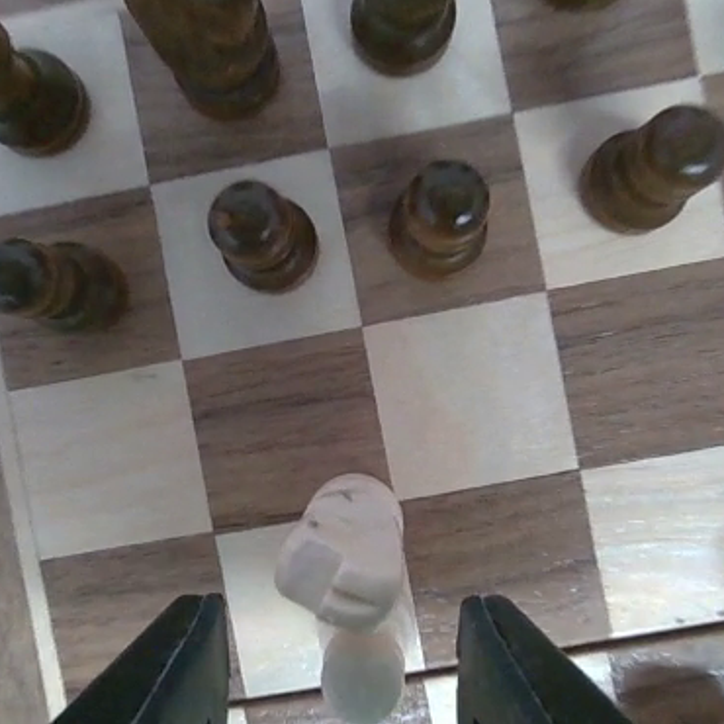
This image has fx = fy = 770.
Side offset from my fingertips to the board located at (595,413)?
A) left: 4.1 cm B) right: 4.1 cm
B) right: 4.1 cm
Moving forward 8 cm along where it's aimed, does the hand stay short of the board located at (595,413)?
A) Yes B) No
B) No
